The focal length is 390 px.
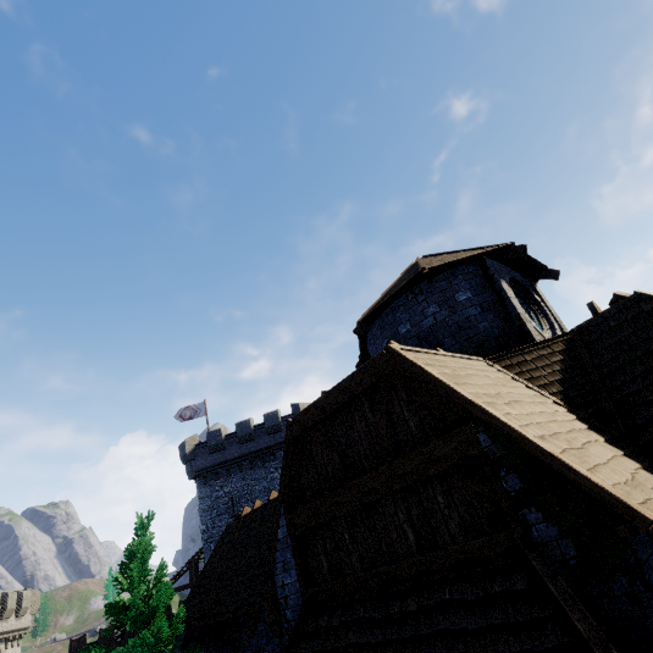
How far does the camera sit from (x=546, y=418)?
5.57 metres

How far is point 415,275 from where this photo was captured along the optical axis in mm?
9769

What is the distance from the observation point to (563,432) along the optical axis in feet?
17.3

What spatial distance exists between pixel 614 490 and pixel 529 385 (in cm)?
366

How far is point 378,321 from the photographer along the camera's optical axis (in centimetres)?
1098

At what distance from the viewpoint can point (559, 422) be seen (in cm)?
569

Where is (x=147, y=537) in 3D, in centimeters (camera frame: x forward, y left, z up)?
(1435, 628, -746)

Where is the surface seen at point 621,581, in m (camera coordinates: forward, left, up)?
(3.58, -2.83, -2.43)

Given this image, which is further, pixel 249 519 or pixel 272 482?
pixel 272 482

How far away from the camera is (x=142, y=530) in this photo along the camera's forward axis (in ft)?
47.6

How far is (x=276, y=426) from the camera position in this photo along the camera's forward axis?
34.2 meters

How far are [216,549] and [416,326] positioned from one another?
557 inches

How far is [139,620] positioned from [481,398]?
13.5 m

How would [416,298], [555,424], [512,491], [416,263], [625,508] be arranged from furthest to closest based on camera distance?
[416,263]
[416,298]
[555,424]
[512,491]
[625,508]

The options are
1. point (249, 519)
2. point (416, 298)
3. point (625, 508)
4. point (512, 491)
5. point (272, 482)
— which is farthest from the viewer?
point (272, 482)

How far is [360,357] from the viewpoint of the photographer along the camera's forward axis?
13.2 metres

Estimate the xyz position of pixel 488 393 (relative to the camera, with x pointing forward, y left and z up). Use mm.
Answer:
(5800, -2484, -1021)

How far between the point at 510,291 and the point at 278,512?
7352 millimetres

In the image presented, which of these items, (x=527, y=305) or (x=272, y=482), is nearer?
(x=527, y=305)

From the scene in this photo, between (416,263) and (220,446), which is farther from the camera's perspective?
(220,446)

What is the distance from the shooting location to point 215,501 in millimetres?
32851

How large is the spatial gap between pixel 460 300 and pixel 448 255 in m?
2.49

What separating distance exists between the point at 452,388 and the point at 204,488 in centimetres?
3310
